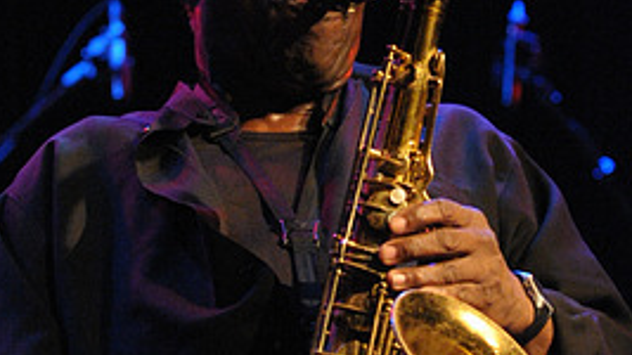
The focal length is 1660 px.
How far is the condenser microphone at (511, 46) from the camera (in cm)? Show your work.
Edge pixels: (519, 0), (508, 108)
True size across the line of sight ≈ 38.3 cm
Apparent size = √((519 - 508)² + (108 - 0)²) = 109 px
Distance = focal length × true size / apparent size = 1660 × 38.3 / 109 = 583.3 cm
